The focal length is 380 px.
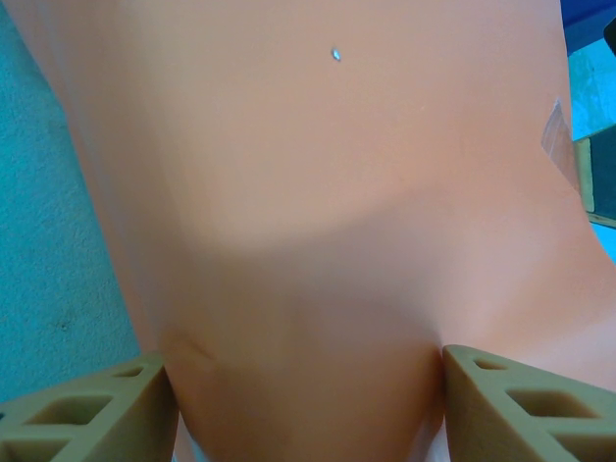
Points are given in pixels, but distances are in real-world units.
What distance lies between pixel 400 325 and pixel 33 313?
92mm

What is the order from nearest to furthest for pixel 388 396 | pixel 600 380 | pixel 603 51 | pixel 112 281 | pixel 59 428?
pixel 59 428, pixel 388 396, pixel 112 281, pixel 600 380, pixel 603 51

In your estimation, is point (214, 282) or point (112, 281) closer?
point (214, 282)

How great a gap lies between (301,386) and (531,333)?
0.083 meters

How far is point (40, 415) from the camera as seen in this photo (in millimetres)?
67

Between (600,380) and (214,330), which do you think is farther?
(600,380)

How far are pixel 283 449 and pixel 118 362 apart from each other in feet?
0.199

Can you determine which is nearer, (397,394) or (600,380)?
(397,394)

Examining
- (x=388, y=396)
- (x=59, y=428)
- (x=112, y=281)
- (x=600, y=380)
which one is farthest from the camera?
(x=600, y=380)

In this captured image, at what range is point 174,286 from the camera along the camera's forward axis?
0.075m

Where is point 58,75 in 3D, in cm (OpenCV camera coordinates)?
(-6.6, -4.1, 9.9)

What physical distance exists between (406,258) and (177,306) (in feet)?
0.176

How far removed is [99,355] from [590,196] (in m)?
0.215

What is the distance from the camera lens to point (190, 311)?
0.074 metres

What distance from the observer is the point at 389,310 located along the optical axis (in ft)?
0.284

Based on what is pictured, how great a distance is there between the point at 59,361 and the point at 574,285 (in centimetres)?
15.8

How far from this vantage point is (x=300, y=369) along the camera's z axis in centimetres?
7.5

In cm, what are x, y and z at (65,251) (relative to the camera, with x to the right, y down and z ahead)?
(-6.5, 0.6, 10.1)

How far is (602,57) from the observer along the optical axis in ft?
1.303

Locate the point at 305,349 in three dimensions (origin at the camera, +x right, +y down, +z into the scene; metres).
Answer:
(-0.001, 0.023, 0.076)

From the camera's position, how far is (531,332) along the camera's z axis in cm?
11.9

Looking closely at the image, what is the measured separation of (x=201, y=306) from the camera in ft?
0.239

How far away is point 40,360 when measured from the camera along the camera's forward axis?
0.318 feet
